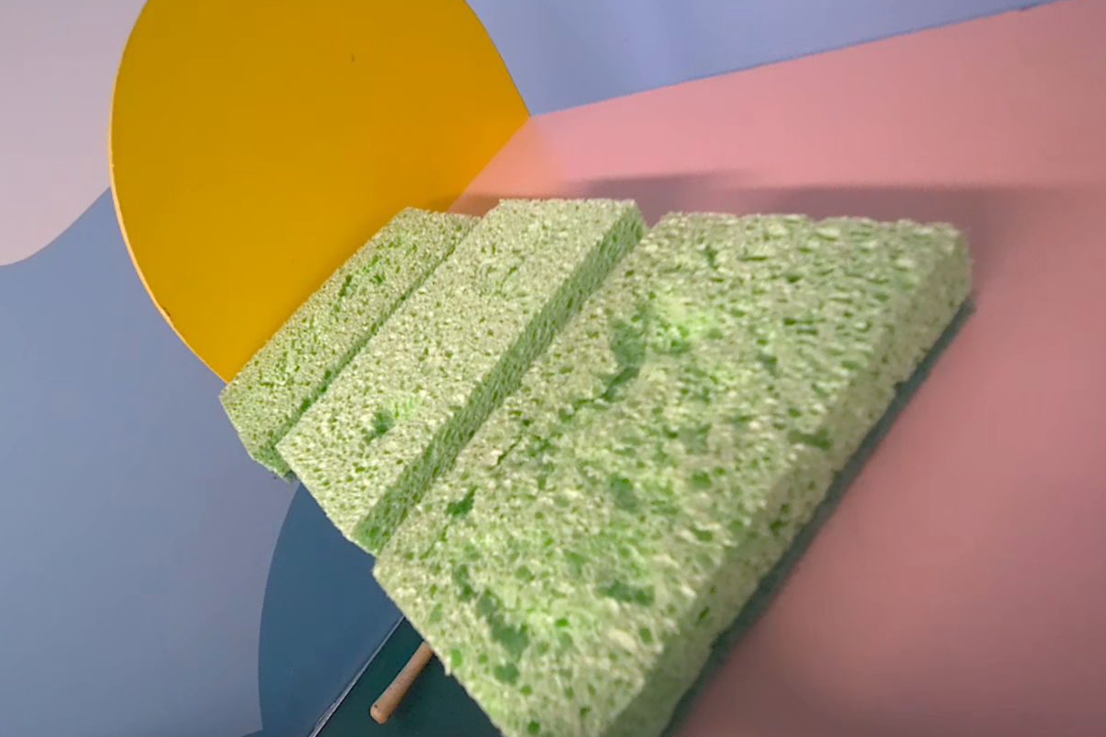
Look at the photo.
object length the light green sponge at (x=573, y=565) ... 11cm
